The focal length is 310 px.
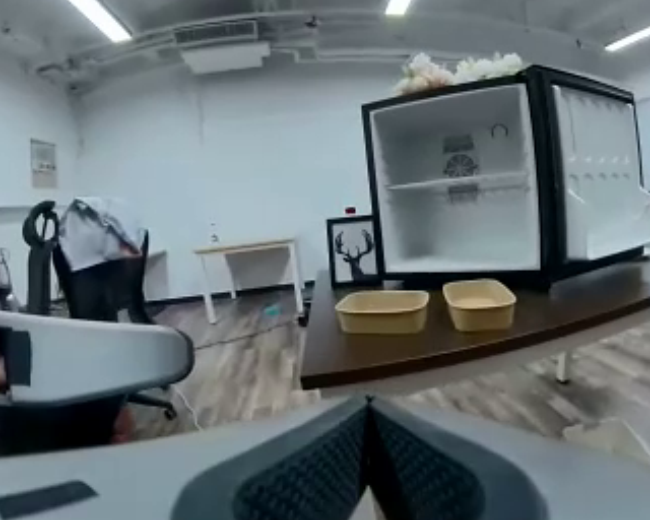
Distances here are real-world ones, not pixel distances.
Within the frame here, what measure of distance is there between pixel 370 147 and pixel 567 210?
0.49 meters

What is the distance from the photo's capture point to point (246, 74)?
3569 millimetres

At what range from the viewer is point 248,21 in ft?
9.20

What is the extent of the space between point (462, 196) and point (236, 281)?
3483 mm

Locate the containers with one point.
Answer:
[382, 311]

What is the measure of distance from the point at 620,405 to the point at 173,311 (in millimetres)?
4139

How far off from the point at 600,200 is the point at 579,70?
16.176 feet

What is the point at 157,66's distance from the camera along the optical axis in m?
3.52

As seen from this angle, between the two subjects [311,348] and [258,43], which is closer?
[311,348]

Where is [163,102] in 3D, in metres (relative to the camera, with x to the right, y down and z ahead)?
(-2.172, -2.022, 3.620)

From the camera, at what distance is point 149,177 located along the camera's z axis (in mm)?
3755

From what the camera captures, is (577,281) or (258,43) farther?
(258,43)

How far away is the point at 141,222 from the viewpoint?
1.36m

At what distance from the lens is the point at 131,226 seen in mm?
1296

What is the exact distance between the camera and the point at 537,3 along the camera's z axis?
2776 millimetres

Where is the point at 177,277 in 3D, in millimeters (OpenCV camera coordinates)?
(-1929, 230, 3922)

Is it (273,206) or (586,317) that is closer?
(586,317)

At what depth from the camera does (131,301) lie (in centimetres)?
148.5
